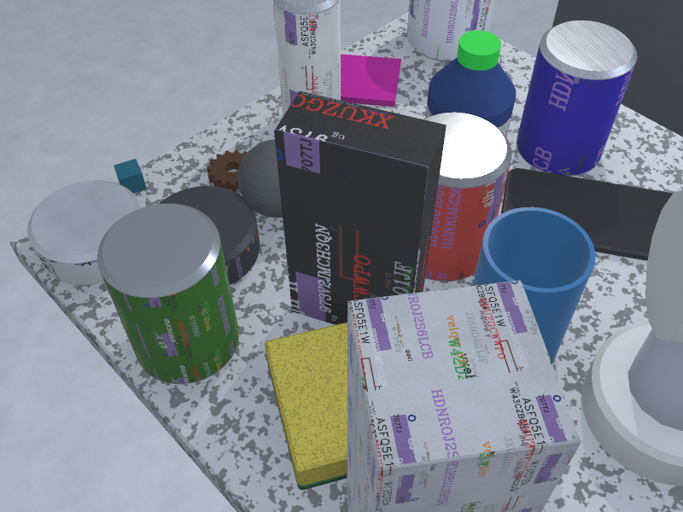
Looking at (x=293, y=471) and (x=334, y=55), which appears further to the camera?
(x=334, y=55)

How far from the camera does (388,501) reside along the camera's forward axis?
27.3 centimetres

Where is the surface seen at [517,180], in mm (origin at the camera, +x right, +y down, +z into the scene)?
(149, -64, 619)

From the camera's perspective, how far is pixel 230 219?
557 mm

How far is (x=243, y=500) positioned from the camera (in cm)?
45.6

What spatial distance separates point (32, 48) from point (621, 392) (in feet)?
7.084

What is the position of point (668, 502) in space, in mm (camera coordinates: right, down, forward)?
(202, 152, 454)

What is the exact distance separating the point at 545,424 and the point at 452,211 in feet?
0.834

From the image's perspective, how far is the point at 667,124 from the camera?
1033 millimetres

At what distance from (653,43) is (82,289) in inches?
31.72

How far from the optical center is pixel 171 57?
215.3 cm

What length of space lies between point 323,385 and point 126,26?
205.5 centimetres

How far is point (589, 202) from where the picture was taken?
1.978 feet

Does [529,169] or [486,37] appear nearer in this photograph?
[486,37]

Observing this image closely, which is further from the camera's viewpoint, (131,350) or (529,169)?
(529,169)

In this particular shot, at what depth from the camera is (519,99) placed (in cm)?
69.9

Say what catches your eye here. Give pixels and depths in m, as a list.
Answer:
- can (171, 291): 0.425 m
- box (452, 404): 0.264 m

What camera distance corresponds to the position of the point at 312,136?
404 millimetres
